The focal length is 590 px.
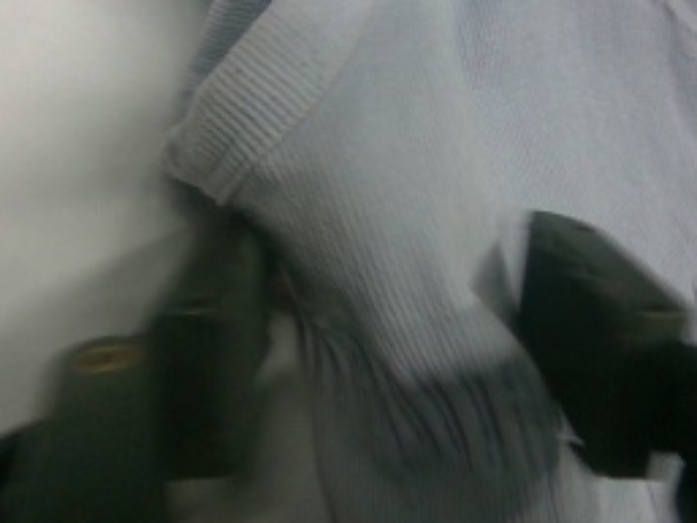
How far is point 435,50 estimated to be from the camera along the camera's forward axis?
138 millimetres

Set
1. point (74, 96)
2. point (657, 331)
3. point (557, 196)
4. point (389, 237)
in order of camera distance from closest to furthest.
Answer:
point (657, 331), point (389, 237), point (74, 96), point (557, 196)

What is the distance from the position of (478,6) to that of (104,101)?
117mm

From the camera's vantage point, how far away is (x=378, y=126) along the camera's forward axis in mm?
102

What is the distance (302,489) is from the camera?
3.94 inches

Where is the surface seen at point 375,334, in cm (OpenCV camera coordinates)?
(0.4, 1.2, 9.6)

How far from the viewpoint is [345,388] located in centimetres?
10.0

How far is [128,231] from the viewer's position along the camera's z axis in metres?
0.110

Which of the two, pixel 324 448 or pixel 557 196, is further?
pixel 557 196

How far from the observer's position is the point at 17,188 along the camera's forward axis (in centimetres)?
10.5

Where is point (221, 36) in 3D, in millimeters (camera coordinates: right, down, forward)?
(-25, -43, 111)

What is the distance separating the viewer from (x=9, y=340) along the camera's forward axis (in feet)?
0.314

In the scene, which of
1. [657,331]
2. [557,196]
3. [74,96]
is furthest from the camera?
[557,196]

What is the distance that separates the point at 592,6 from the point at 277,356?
18.1cm

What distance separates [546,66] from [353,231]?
0.125 m

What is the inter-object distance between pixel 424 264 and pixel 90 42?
85 millimetres

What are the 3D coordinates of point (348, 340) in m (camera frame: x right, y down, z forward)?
(0.000, 0.013, 0.098)

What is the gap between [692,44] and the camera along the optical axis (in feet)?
0.744

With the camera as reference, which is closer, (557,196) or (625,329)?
(625,329)

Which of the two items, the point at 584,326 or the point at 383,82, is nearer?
the point at 584,326

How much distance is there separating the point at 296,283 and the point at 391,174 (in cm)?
2.4

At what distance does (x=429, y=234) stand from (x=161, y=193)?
49 millimetres

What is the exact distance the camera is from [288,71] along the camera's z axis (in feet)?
0.312
